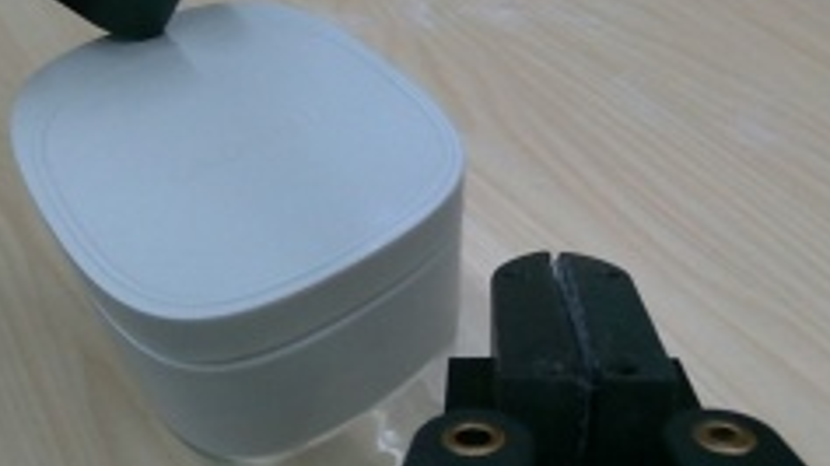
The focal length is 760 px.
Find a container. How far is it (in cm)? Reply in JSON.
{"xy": [239, 159], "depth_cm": 14.3}
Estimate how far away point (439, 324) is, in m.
0.167
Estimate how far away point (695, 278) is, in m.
0.283
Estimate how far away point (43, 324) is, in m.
0.252
